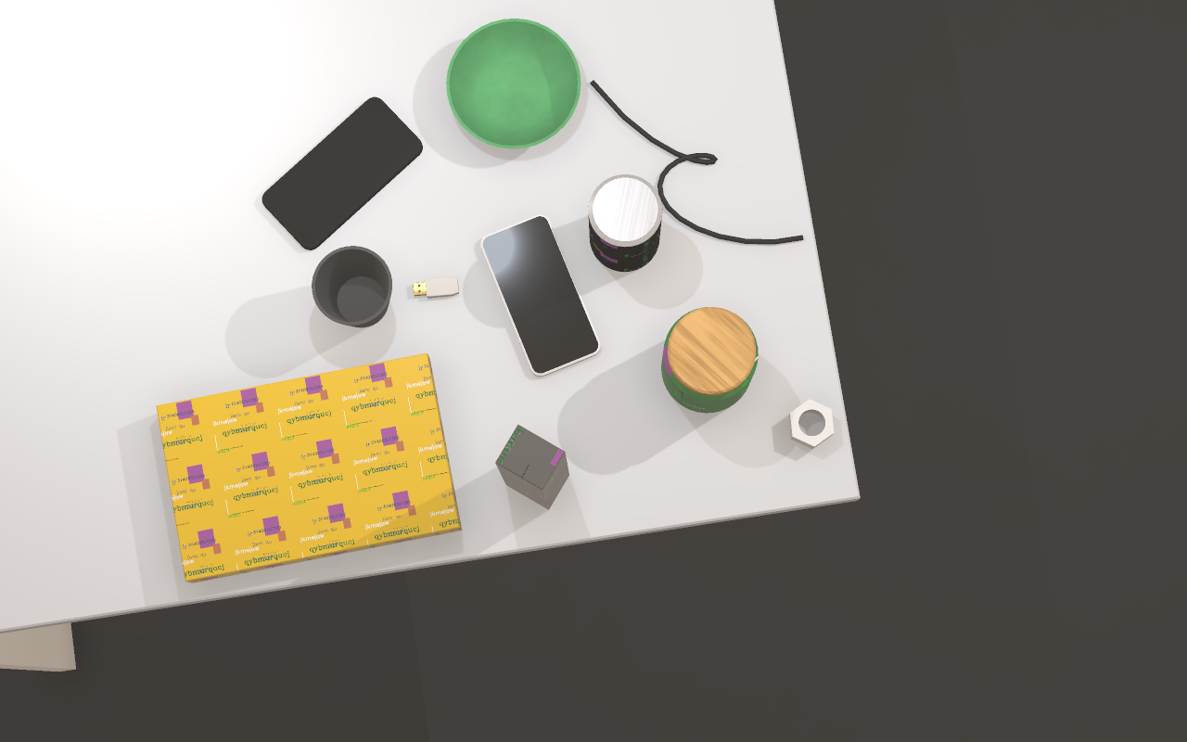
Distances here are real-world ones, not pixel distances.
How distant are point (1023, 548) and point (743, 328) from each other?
2.868 ft

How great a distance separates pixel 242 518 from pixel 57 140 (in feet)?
1.350

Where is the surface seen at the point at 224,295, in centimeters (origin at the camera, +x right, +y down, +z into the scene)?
(-34.7, -7.1, 203.4)

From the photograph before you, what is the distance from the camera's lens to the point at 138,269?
2039 mm

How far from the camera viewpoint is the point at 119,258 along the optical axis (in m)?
2.040

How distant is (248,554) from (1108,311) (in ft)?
4.032

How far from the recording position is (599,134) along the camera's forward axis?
6.741 feet

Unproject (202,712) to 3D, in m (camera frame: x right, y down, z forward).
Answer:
(-0.476, 0.416, 2.629)

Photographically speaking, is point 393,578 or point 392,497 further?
point 393,578

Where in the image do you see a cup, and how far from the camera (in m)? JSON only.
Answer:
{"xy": [352, 287], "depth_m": 2.030}

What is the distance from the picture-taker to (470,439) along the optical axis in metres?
2.011

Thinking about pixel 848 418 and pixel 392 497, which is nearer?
pixel 392 497

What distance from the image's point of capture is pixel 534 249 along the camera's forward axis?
203.0 cm

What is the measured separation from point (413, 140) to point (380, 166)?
0.039 metres

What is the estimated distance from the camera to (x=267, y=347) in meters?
2.026

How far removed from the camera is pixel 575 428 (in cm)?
201.2

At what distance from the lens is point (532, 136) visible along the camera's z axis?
6.682ft

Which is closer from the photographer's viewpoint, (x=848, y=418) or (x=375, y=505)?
(x=375, y=505)
